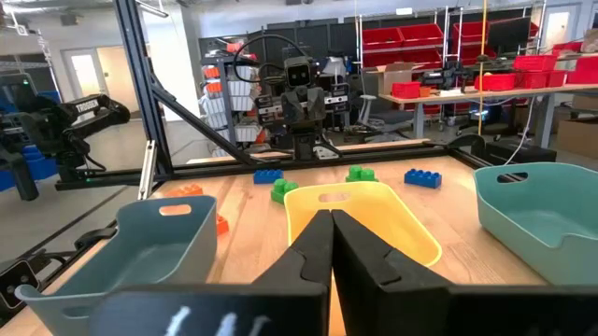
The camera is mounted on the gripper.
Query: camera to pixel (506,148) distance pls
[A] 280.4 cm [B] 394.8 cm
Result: [A] 280.4 cm
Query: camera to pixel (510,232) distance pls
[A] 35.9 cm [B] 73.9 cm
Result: [A] 35.9 cm
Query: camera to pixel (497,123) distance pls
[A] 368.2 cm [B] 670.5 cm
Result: [A] 368.2 cm
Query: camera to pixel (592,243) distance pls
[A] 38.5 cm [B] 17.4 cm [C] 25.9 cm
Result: [C] 25.9 cm
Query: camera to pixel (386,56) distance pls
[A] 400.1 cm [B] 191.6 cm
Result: [A] 400.1 cm
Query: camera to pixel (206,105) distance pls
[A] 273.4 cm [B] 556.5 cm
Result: [A] 273.4 cm
